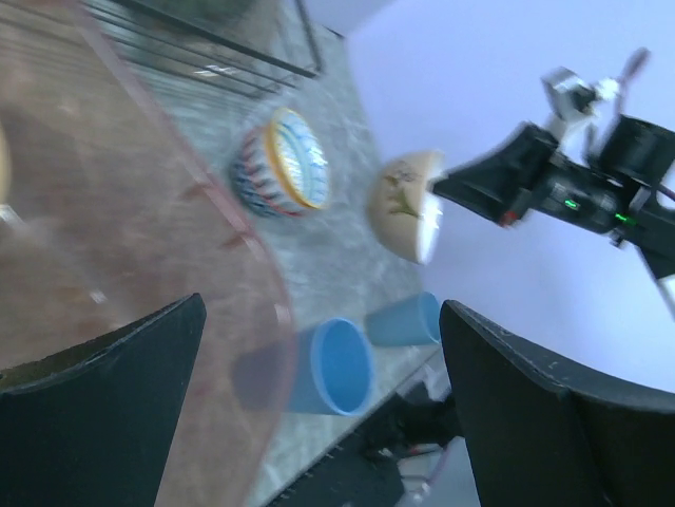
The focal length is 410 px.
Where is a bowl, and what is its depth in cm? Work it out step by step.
Pixel: (404, 211)
Edges: (404, 257), (406, 154)
Size in pixels = sqrt((406 - 404)^2 + (257 - 154)^2) = 103 px
True size: about 9.9 cm
Depth = focal length * true size / size in pixels = 410 * 9.9 / 103 = 39.4 cm
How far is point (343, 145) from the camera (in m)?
0.764
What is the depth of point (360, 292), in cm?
66.3
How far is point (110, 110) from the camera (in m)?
0.407
